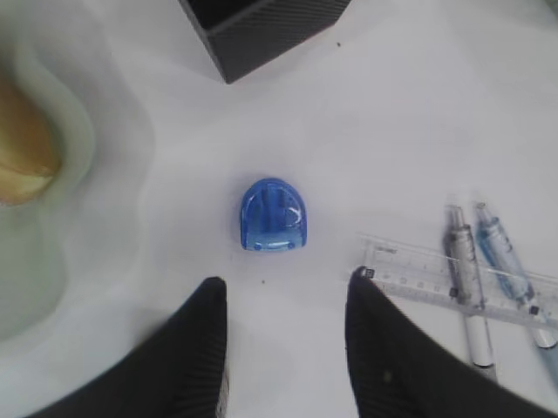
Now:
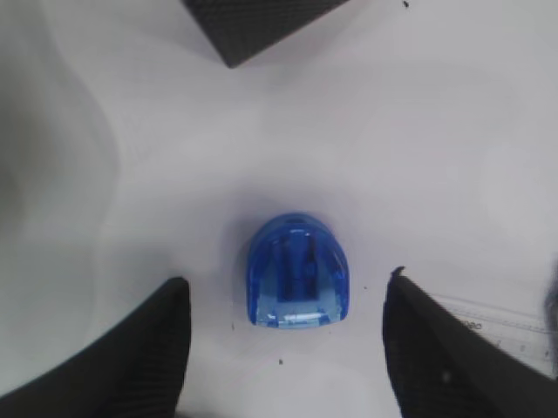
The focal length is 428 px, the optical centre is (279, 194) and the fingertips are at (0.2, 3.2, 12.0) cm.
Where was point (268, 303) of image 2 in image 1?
[254, 235]
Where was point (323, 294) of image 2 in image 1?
[290, 229]
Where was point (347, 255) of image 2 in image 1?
[306, 203]
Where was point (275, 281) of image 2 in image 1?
[258, 220]
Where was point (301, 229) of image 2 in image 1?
[274, 184]
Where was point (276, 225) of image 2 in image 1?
[258, 184]
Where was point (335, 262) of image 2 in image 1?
[297, 208]
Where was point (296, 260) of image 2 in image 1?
[272, 206]
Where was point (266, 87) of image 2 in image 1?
[250, 97]
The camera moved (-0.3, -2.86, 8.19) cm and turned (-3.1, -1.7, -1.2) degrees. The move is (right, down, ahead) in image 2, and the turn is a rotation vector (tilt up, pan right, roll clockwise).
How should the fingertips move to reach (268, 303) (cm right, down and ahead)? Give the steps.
In image 1: (254, 235)
Lens distortion: small
Without the rotation = (254, 235) rotated by (3.1, 1.7, 1.2) degrees = (266, 211)
Parallax in y = 211 - 303 = -92 px
Pixels from centre = 211 - 194 = 17 px
Depth = (focal length * move down - pixels from centre * move ahead) / parallax = (428 * (-2.86) - 17 * 8.19) / (-92) = (-1224.08 - 139.23) / (-92) = -1363.31 / (-92) = 14.8 cm
Right of the camera = (x - centre x) * depth / focal length = (268 - 279) * 14.8 / 428 = -0.4 cm
Down from the camera = (y - centre y) * depth / focal length = (303 - 194) * 14.8 / 428 = 3.8 cm
Offset = (right, down, depth) - fingertips = (-0.4, 3.8, 14.8) - (0.2, 3.2, 12.0) = (-0.6, 0.6, 2.8) cm
Is that point where the fingertips would close? no
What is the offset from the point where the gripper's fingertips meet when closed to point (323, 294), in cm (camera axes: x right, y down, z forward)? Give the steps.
In image 1: (290, 229)
Lens distortion: small
Without the rotation = (290, 229) rotated by (3.1, 1.7, 1.2) degrees = (302, 206)
Parallax in y = 206 - 294 = -88 px
Pixels from centre = 206 - 194 = 12 px
Depth = (focal length * move down - pixels from centre * move ahead) / parallax = (428 * (-2.86) - 12 * 8.19) / (-88) = (-1224.08 - 98.28) / (-88) = -1322.36 / (-88) = 15.0 cm
Right of the camera = (x - centre x) * depth / focal length = (323 - 279) * 15.0 / 428 = 1.5 cm
Down from the camera = (y - centre y) * depth / focal length = (294 - 194) * 15.0 / 428 = 3.5 cm
Offset = (right, down, depth) - fingertips = (1.5, 3.5, 15.0) - (0.2, 3.2, 12.0) = (1.3, 0.3, 3.0) cm
Is that point where the fingertips would close? no
